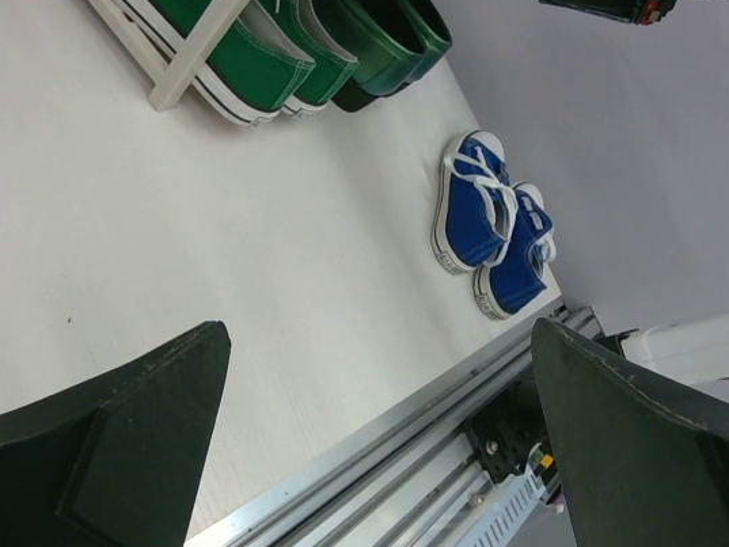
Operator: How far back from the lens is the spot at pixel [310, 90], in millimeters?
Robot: 465 millimeters
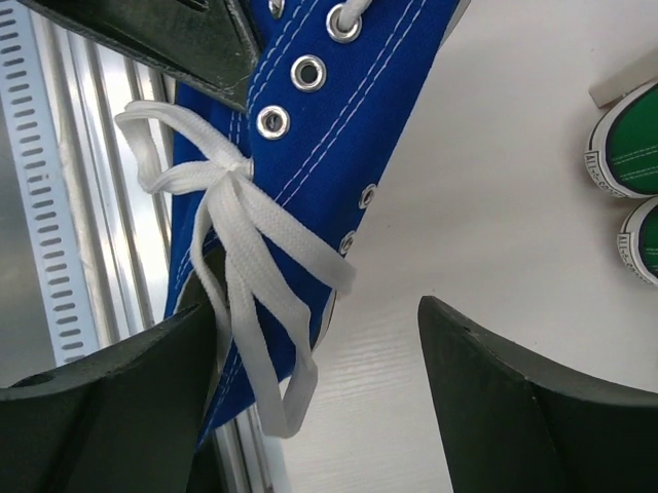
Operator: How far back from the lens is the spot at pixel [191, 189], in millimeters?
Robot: 128 millimeters
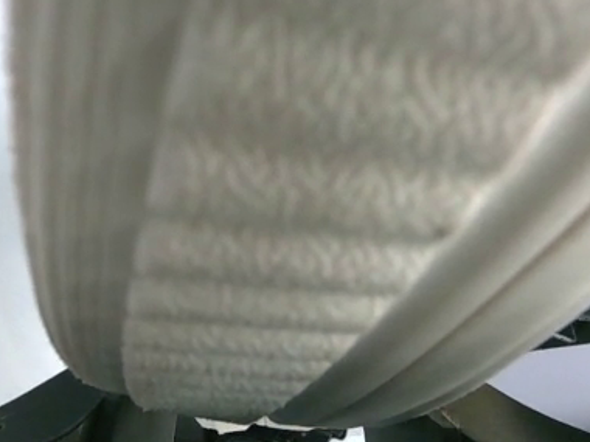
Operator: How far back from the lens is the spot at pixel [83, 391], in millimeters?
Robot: 87 millimeters
